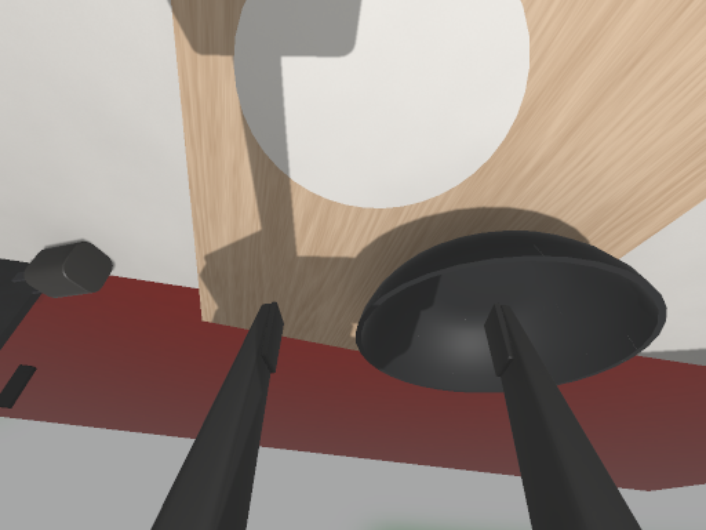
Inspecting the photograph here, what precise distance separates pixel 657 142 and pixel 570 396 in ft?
8.238

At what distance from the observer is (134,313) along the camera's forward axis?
1.734 m

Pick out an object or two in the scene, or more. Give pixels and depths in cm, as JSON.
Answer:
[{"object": "bowl", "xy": [543, 297], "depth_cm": 21.5}, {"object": "coaster", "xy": [381, 91], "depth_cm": 12.7}, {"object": "plug", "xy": [68, 271], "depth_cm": 20.0}]

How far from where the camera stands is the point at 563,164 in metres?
0.149

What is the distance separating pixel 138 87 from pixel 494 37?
5.09 inches

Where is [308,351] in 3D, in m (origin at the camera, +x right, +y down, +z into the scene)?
(-0.242, 0.466, 1.928)

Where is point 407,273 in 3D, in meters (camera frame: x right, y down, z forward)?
(0.023, 0.004, 0.153)

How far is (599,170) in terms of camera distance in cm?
15.0

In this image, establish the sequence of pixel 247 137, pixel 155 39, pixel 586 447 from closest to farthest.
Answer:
pixel 586 447 → pixel 155 39 → pixel 247 137

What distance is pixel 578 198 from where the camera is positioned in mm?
162

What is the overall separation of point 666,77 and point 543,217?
0.067m

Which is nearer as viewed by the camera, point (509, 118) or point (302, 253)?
point (509, 118)

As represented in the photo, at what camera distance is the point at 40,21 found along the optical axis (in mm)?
121

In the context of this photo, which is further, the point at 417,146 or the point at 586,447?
the point at 417,146

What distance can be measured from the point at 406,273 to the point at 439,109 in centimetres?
6.6

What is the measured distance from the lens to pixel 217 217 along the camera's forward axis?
7.43 inches

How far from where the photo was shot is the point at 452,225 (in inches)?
7.13

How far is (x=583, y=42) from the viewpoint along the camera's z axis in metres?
0.114
